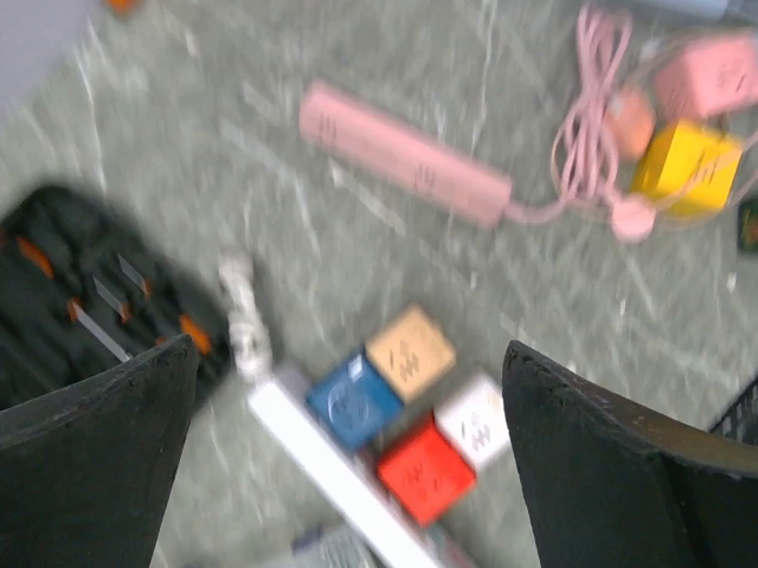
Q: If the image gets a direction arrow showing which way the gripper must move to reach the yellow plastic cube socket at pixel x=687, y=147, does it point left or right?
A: Right.
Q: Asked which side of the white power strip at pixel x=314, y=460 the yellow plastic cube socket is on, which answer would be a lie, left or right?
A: Left.
